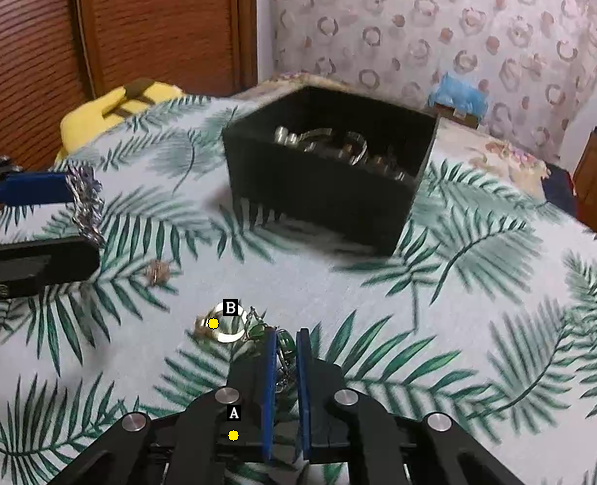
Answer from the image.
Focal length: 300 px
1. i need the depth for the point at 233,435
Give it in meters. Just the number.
0.063
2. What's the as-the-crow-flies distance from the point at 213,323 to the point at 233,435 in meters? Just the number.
0.088
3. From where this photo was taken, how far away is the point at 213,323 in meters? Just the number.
0.146
